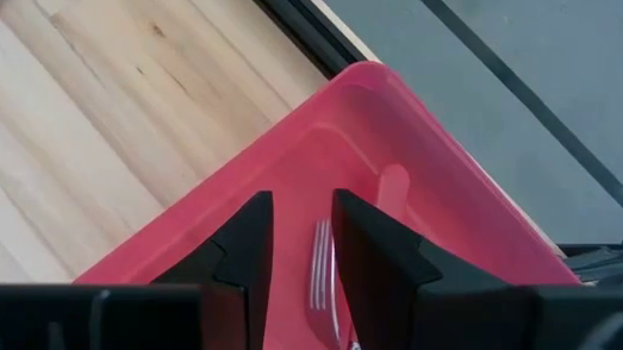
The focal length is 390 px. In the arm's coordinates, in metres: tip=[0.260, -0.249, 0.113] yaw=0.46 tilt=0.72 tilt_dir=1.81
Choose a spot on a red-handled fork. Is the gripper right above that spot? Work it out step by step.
Red-handled fork: at (323, 267)
Spot straight below the gripper: (248, 238)
Offset right in the image ≈ 0.044 m
Offset up in the image ≈ -0.015 m
Image right, in the arm's axes = (cos(yaw), sin(yaw)) = (cos(0.46), sin(0.46)) = (0.896, 0.444)
Image up, in the arm's axes = (-sin(yaw), cos(yaw)) = (-0.444, 0.896)
Move = offset right * image right + offset up * image up = 0.044 * (0.896, 0.444) + (-0.015) * (-0.444, 0.896) = (0.046, 0.006) m
New position = tip + move = (0.260, -0.249) + (0.046, 0.006) = (0.306, -0.243) m
Distance to move = sqrt(0.046^2 + 0.006^2) = 0.046 m
Lined up (within 0.02 m)? 0.046 >= 0.02, so no
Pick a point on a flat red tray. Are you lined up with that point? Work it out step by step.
Flat red tray: at (452, 201)
Spot straight below the gripper: (248, 238)
Offset right in the image ≈ 0.110 m
Offset up in the image ≈ 0.019 m
Image right, in the arm's axes = (cos(yaw), sin(yaw)) = (cos(0.46), sin(0.46)) = (0.896, 0.444)
Image up, in the arm's axes = (-sin(yaw), cos(yaw)) = (-0.444, 0.896)
Move = offset right * image right + offset up * image up = 0.110 * (0.896, 0.444) + 0.019 * (-0.444, 0.896) = (0.090, 0.066) m
New position = tip + move = (0.260, -0.249) + (0.090, 0.066) = (0.350, -0.183) m
Distance to move = sqrt(0.090^2 + 0.066^2) = 0.112 m
Lined up (within 0.02 m)? 0.112 >= 0.02, so no
